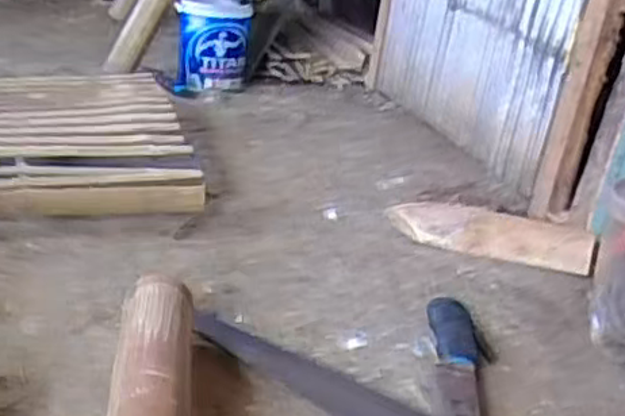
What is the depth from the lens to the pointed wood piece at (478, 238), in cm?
117.5
